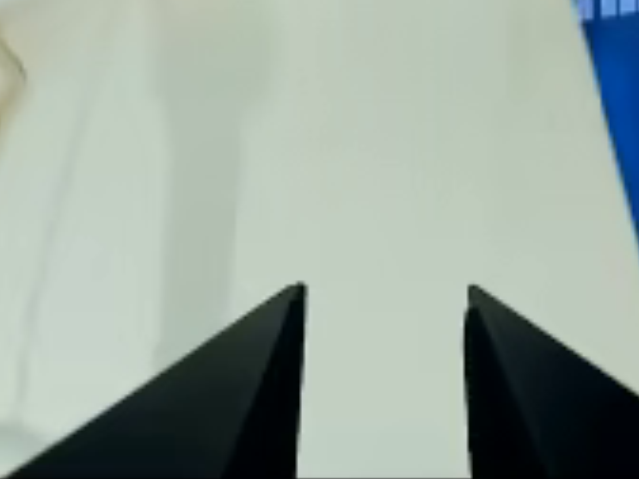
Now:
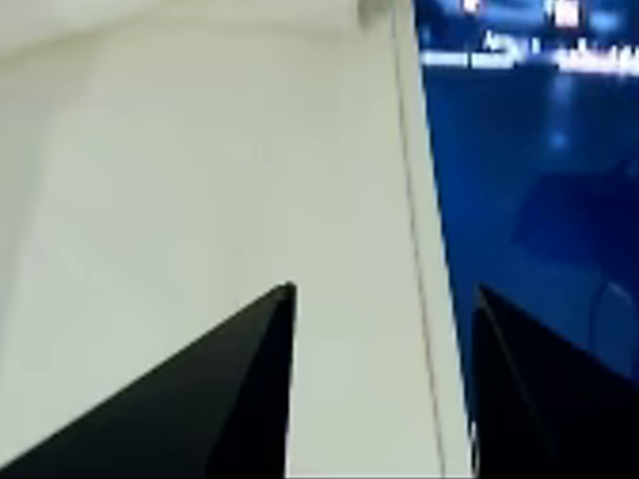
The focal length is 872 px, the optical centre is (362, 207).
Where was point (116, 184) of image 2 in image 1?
[291, 155]
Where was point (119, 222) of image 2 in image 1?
[299, 188]
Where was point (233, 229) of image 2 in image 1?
[396, 172]
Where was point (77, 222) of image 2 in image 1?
[265, 197]
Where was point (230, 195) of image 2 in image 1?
[388, 141]
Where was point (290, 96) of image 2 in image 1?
[427, 38]
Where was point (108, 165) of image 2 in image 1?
[283, 140]
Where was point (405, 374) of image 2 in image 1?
[574, 276]
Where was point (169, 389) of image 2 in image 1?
on the gripper
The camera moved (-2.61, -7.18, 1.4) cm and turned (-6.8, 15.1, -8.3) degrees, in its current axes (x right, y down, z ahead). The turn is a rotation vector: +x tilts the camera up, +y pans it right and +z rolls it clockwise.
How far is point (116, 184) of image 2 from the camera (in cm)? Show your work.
Same point in image 1: (291, 155)
Lens distortion: small
Corrected for the turn = (291, 155) rotated by (6.8, -15.1, 8.3) degrees = (63, 15)
Disparity in y = 15 - 184 = -169 px
Pixels from centre = 15 - 207 = -192 px
Depth = (focal length * move down - pixels from centre * move ahead) / disparity = (872 * (-7.18) - (-192) * 1.4) / (-169) = (-6260.96 - (-268.8)) / (-169) = -5992.16 / (-169) = 35.5 cm
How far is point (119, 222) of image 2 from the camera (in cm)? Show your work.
Same point in image 1: (299, 188)
Lens distortion: small
Corrected for the turn = (299, 188) rotated by (6.8, -15.1, 8.3) degrees = (68, 52)
Disparity in y = 52 - 222 = -170 px
Pixels from centre = 52 - 207 = -155 px
Depth = (focal length * move down - pixels from centre * move ahead) / disparity = (872 * (-7.18) - (-155) * 1.4) / (-170) = (-6260.96 - (-217)) / (-170) = -6043.96 / (-170) = 35.6 cm
